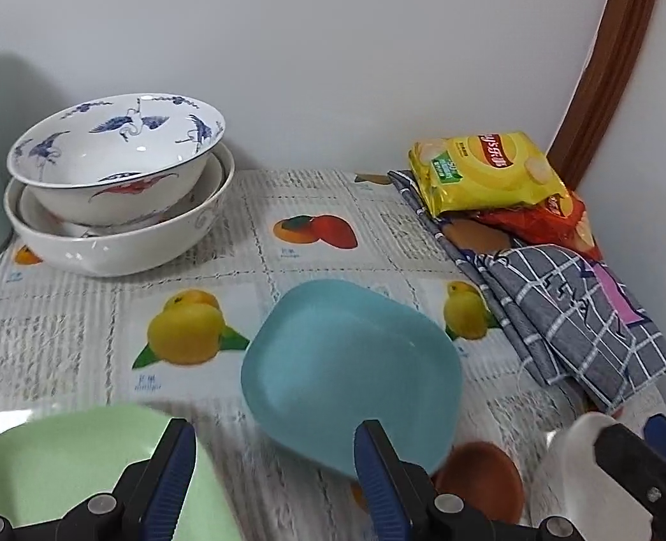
The camera sees the point at (48, 413) at a depth of 18.6 centimeters.
The distance between the lens and the point at (333, 473) is 21.4 centimeters.
Comparing how far the point at (321, 71) and the point at (464, 527) are from the camera, the farther is the point at (321, 71).
Looking through the camera, the point at (276, 425) is about 22.0 centimeters away.
The vector from the point at (321, 71) to the point at (276, 425) has a length of 37.1 centimeters.
The camera is separated from the point at (443, 460) by 20.8 centimeters.
The distance of the point at (333, 473) from the point at (443, 460) is about 6.8 centimeters.
The distance between the lens and the point at (115, 352) is 23.0 centimeters.
